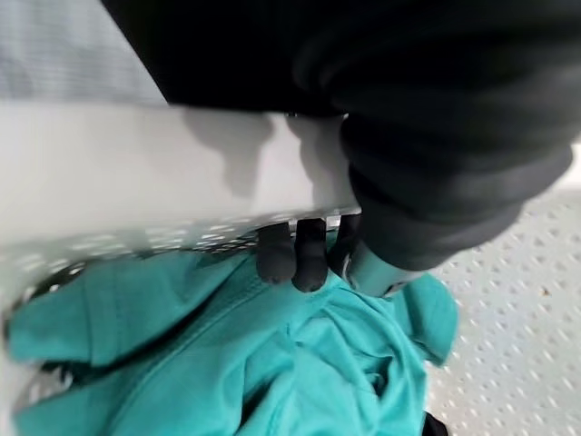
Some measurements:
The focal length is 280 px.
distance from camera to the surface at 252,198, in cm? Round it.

approx. 7 cm

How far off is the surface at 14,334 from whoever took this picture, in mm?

approx. 102 mm

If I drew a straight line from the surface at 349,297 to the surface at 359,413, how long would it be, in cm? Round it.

approx. 7 cm

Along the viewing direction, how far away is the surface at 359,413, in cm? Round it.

approx. 16 cm

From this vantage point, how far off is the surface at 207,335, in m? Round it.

approx. 0.12 m

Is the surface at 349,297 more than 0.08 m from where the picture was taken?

yes

